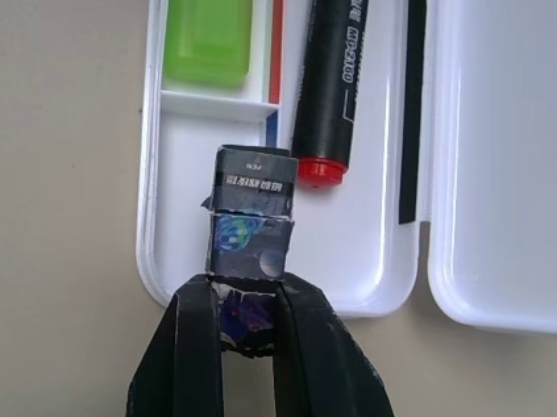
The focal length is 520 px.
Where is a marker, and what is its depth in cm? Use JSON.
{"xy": [323, 130], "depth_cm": 15.4}
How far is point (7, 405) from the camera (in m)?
0.161
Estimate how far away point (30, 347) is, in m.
0.162
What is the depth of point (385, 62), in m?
0.180
